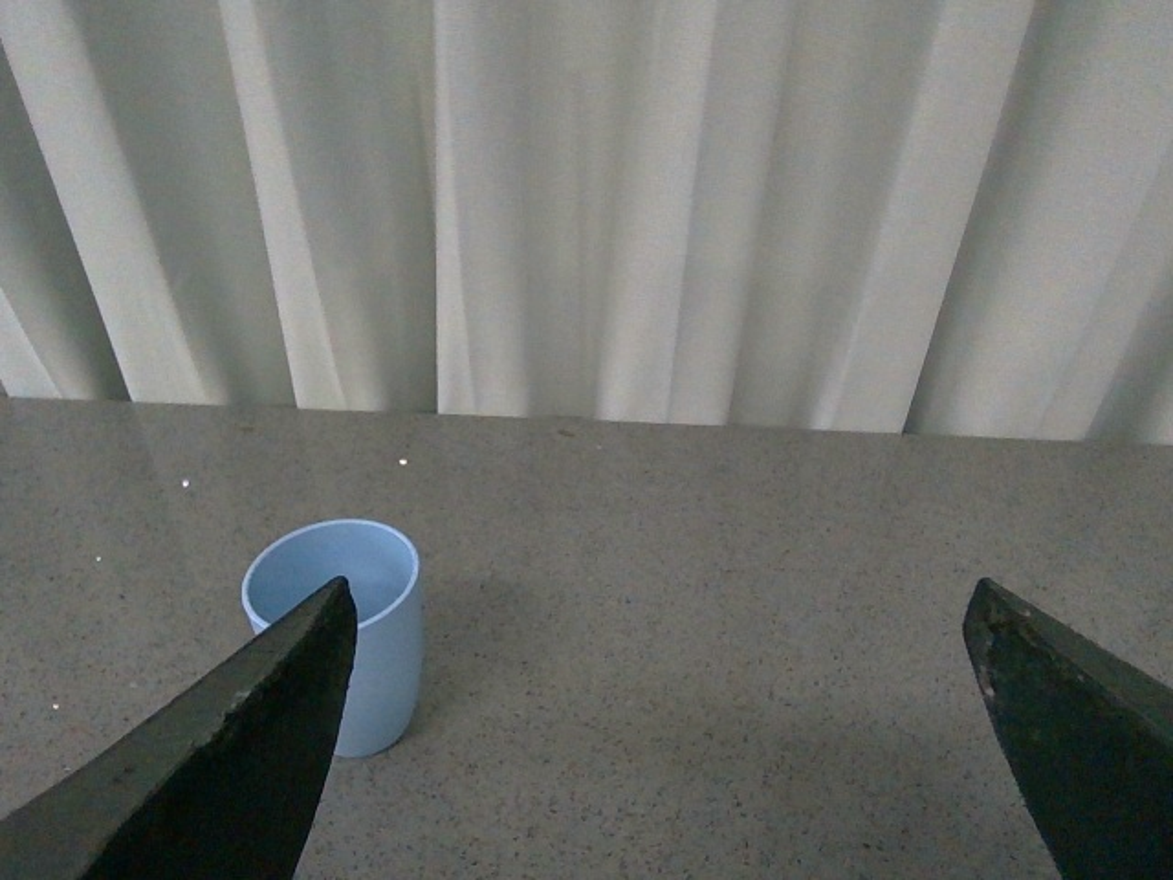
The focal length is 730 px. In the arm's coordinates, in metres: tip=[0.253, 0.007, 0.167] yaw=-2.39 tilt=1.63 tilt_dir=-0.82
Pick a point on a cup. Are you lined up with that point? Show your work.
Cup: at (372, 554)
Spot straight below the gripper: below the image
Offset right in the image ≈ -0.112 m
Offset up in the image ≈ 0.226 m
Image right, in the arm's axes = (cos(yaw), sin(yaw)) = (cos(-2.39), sin(-2.39)) = (-0.731, -0.683)
Image up, in the arm's axes = (-sin(yaw), cos(yaw)) = (0.683, -0.731)
Move = offset right * image right + offset up * image up = -0.112 * (-0.731, -0.683) + 0.226 * (0.683, -0.731) = (0.236, -0.089) m
Target = tip + move = (0.253, 0.007) + (0.236, -0.089) = (0.489, -0.082) m
Distance to move = sqrt(0.236^2 + (-0.089)^2) = 0.252 m
Lined up (within 0.02 m)? 0.252 >= 0.02, so no
